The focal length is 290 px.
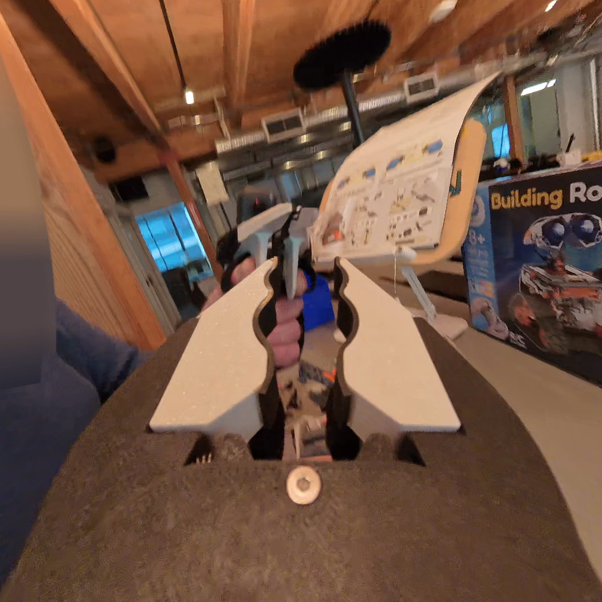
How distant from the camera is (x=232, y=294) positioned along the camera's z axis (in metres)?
0.104

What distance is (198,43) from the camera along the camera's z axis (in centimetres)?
309.0

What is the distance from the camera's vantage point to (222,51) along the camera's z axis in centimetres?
336.9

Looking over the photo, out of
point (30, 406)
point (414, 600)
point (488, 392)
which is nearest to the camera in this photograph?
point (414, 600)

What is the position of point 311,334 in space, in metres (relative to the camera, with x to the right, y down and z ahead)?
(0.028, 0.077, 0.683)

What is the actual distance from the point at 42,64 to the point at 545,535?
14.171 feet

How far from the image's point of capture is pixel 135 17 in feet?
8.233

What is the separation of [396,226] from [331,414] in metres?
0.296

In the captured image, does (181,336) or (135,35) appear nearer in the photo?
(181,336)

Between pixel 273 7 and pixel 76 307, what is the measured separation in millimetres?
3805

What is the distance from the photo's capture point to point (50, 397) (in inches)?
10.88

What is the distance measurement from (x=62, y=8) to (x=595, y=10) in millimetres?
7851

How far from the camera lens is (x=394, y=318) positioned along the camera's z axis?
3.65 inches

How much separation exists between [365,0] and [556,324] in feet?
12.704

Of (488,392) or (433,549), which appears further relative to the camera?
(488,392)

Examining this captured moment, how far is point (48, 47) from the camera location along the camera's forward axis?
8.297 ft

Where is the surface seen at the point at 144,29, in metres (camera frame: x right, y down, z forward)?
(-1.503, -2.623, 2.673)

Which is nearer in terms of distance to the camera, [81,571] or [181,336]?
[81,571]

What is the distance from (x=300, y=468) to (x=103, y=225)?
3.358 feet

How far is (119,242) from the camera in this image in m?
4.921

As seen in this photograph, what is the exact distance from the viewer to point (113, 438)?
0.204 feet

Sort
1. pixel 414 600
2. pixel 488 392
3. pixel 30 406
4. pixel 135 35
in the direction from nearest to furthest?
pixel 414 600 → pixel 488 392 → pixel 30 406 → pixel 135 35

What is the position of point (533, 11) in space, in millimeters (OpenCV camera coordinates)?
(3684, -4590, 4208)
